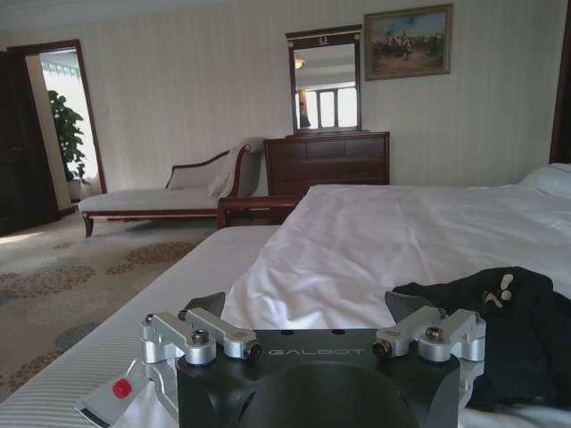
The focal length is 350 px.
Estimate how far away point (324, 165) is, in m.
3.280
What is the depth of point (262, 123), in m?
3.745
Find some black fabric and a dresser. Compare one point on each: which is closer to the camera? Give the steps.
Black fabric: at (528, 330), depth ≈ 39.9 cm
Dresser: at (302, 160), depth ≈ 330.2 cm
Comparison: 39.9 < 330.2
Closer: black fabric
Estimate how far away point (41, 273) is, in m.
2.631
